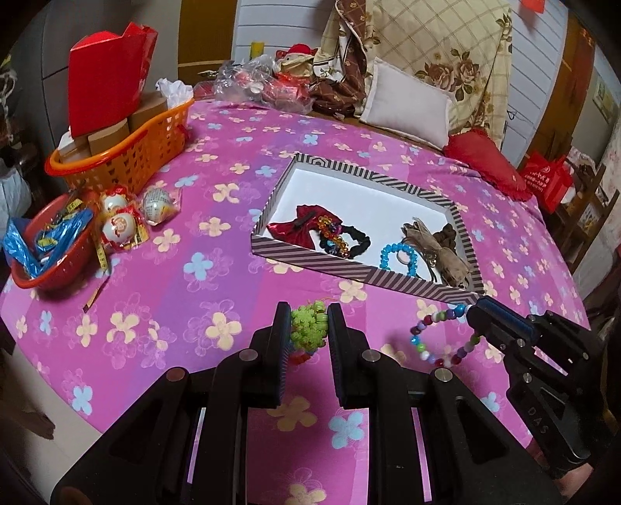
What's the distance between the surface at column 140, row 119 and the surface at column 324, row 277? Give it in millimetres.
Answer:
about 414 millimetres
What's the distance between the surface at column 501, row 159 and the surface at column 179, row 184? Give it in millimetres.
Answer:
about 1120 millimetres
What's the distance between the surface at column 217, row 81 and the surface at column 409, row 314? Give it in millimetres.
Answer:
about 875 millimetres
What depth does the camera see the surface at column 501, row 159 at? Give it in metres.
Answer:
about 0.694 metres
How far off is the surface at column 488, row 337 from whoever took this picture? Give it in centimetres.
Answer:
about 11.9 centimetres
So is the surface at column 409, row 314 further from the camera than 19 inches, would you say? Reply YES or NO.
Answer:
NO
